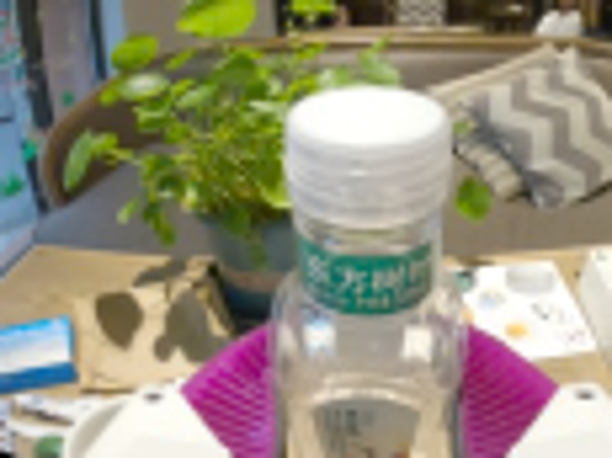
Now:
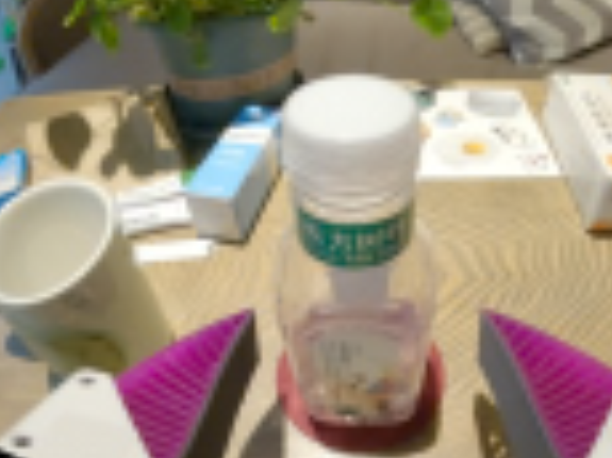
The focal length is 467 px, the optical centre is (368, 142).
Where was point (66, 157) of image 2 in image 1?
[118, 335]
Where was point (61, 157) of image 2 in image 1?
[112, 335]
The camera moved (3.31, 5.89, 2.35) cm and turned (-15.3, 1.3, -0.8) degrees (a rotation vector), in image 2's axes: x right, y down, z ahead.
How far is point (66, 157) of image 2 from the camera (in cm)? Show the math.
Same point in image 1: (118, 335)
Lens distortion: too large to triangulate
Estimated depth ≈ 34.3 cm
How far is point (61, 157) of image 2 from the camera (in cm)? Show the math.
Same point in image 1: (112, 335)
Lens distortion: too large to triangulate
Estimated depth ≈ 34.0 cm
